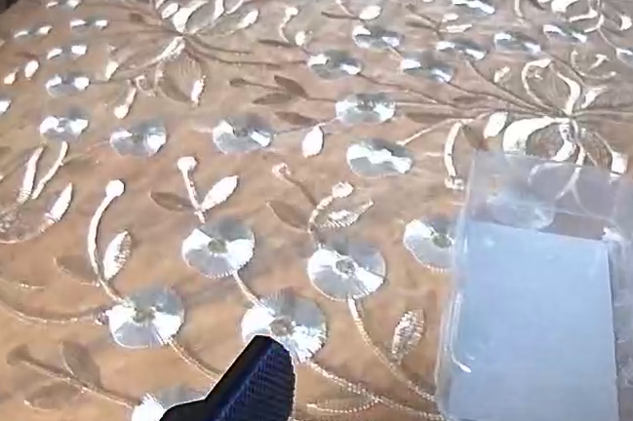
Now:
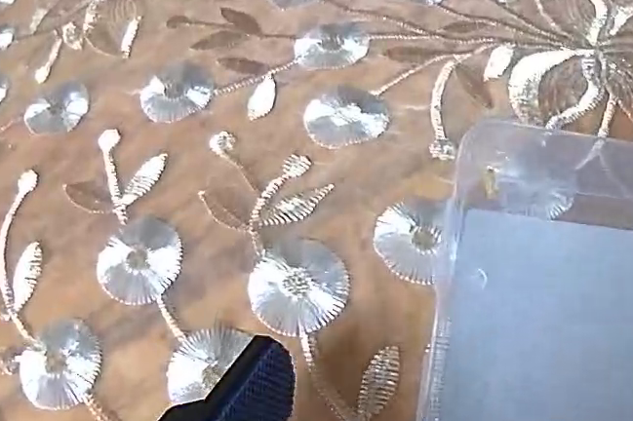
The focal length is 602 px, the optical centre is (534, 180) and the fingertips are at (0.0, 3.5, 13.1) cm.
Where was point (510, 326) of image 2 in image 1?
[506, 301]
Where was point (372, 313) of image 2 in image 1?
[402, 289]
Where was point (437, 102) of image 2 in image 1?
[449, 151]
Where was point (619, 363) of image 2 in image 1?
[589, 329]
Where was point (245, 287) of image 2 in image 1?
[305, 267]
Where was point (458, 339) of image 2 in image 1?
[468, 308]
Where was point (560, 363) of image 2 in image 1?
[544, 327]
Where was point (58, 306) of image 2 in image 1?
[145, 277]
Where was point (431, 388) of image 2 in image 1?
[447, 340]
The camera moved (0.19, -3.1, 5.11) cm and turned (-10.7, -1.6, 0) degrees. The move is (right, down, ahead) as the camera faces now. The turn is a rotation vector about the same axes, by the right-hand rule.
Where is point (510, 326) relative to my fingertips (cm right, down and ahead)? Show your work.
In image 1: (506, 301)
Lens distortion: small
Corrected for the turn = (506, 301) rotated by (10.7, 1.6, 0) degrees = (523, 187)
Shift in y = 187 - 326 = -139 px
Pixels from centre = 187 - 180 = 7 px
Depth = (focal length · move down - pixels from centre · move ahead) / shift = (602 · (-3.1) - 7 · 5.11) / (-139) = (-1866.2 - 35.77) / (-139) = -1901.97 / (-139) = 13.7 cm
Right of the camera = (x - centre x) · depth / focal length = (510 - 534) · 13.7 / 602 = -0.5 cm
Down from the camera = (y - centre y) · depth / focal length = (326 - 180) · 13.7 / 602 = 3.3 cm
From the fingertips = (right, down, depth) - fingertips = (-0.5, 3.3, 13.7) - (0.0, 3.5, 13.1) = (-0.5, -0.2, 0.6) cm
Between the fingers? maybe
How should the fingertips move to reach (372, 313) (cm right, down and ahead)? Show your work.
In image 1: (402, 289)
Lens distortion: small
Corrected for the turn = (402, 289) rotated by (10.7, 1.6, 0) degrees = (422, 175)
Shift in y = 175 - 313 = -138 px
Pixels from centre = 175 - 180 = -5 px
Depth = (focal length · move down - pixels from centre · move ahead) / shift = (602 · (-3.1) - (-5) · 5.11) / (-138) = (-1866.2 - (-25.55)) / (-138) = -1840.65 / (-138) = 13.3 cm
Right of the camera ≈ -3.8 cm
Down from the camera ≈ 3.1 cm
From the fingertips = (right, down, depth) - fingertips = (-3.8, 3.1, 13.3) - (0.0, 3.5, 13.1) = (-3.8, -0.4, 0.2) cm
Between the fingers? maybe
